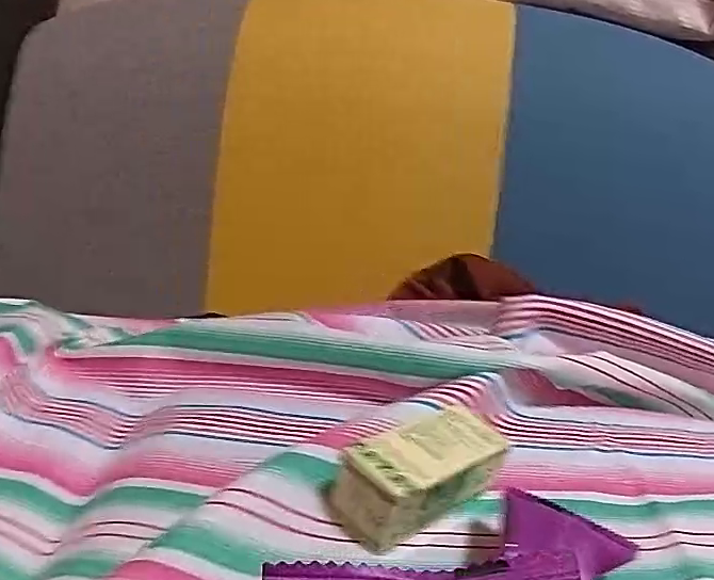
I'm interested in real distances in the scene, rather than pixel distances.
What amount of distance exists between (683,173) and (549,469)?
0.727m

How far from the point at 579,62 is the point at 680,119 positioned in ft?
0.548

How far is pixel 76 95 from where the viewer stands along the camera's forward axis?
91.4 cm

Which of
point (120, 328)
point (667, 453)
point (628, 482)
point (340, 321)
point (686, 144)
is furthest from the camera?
point (686, 144)

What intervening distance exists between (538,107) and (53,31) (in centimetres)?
75.0

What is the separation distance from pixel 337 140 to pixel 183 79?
246mm

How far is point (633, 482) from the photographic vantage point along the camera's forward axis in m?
0.292

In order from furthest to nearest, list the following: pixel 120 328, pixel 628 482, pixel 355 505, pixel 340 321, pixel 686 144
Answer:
pixel 686 144
pixel 120 328
pixel 340 321
pixel 628 482
pixel 355 505

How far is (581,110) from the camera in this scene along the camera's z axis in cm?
86.3

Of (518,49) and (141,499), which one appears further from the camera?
(518,49)

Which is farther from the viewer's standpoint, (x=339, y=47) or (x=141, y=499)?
(x=339, y=47)

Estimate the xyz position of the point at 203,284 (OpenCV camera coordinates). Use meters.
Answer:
(-0.213, -0.015, 0.903)

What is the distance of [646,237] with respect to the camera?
86.1 centimetres

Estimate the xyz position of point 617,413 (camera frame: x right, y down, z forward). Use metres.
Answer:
(0.157, 0.069, 0.368)

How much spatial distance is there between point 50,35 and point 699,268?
1.051 meters

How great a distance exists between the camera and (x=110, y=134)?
905 mm

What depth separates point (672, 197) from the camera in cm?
85.9

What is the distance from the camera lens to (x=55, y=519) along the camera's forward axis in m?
0.242

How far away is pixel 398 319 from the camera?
0.413 meters

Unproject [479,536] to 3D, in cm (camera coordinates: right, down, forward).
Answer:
(4.8, 9.6, 24.1)

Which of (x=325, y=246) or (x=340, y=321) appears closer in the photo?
(x=340, y=321)

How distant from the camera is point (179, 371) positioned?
0.347m

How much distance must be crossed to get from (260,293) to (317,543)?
2.242 feet
